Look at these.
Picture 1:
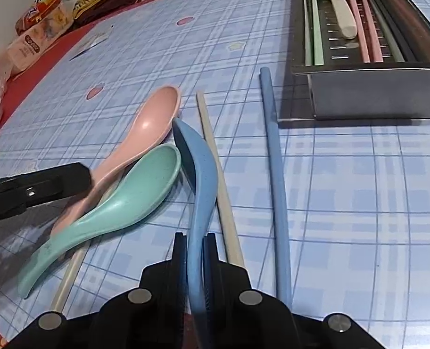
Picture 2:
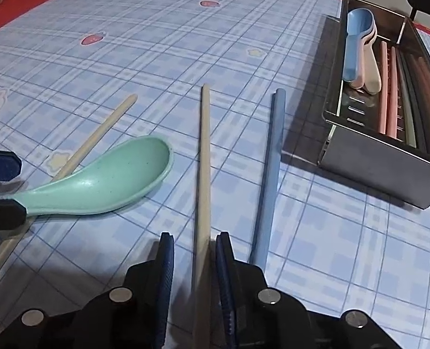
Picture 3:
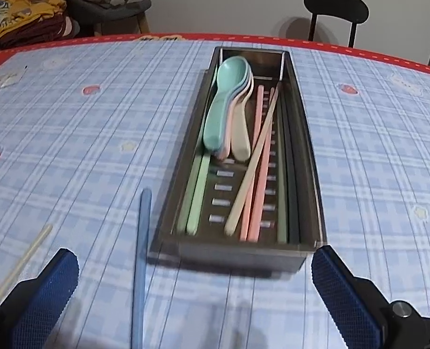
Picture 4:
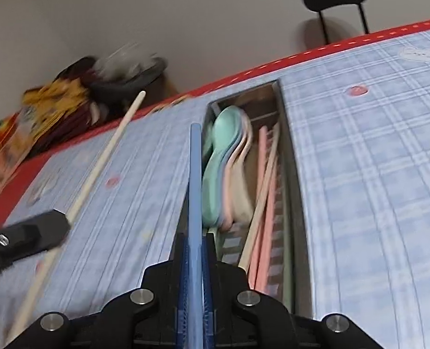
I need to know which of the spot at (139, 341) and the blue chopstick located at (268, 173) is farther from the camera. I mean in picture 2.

the blue chopstick located at (268, 173)

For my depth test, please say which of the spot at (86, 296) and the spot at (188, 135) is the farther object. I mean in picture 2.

the spot at (188, 135)

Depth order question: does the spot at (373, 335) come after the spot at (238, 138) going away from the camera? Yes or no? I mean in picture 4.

no

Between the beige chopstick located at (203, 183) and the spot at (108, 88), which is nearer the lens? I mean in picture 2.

the beige chopstick located at (203, 183)

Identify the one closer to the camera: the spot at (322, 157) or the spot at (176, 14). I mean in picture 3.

the spot at (322, 157)

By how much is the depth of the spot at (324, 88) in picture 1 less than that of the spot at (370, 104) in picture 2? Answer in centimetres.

6.3 cm

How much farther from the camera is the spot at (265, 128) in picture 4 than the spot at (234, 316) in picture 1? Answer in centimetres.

25.3 cm

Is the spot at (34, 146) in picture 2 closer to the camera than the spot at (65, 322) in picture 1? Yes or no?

no

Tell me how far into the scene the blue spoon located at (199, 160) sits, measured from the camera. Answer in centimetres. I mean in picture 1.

about 15.1 cm

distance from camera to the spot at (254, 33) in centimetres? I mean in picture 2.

about 27.6 cm

